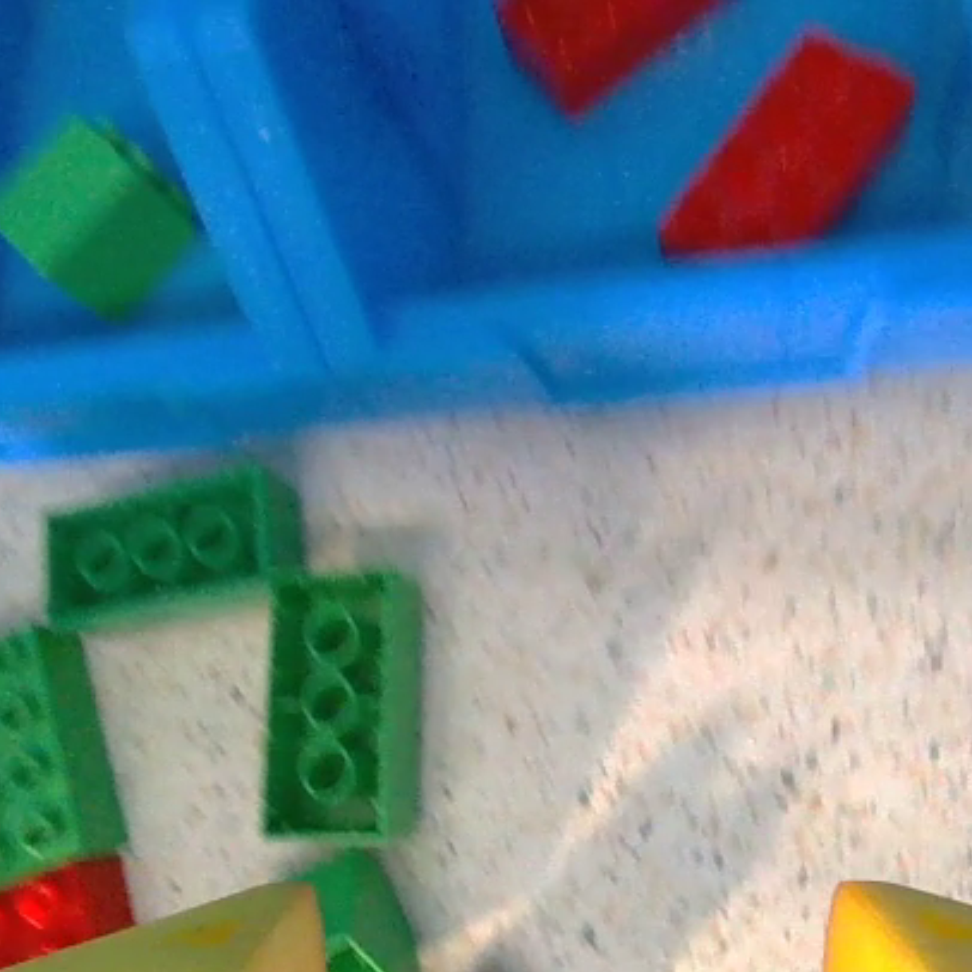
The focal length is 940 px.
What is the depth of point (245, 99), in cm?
16.1
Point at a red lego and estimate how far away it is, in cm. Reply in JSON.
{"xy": [819, 130], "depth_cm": 22.3}
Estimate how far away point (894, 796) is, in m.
0.211
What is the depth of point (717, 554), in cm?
23.1
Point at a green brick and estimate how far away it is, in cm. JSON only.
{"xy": [37, 791], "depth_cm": 23.4}
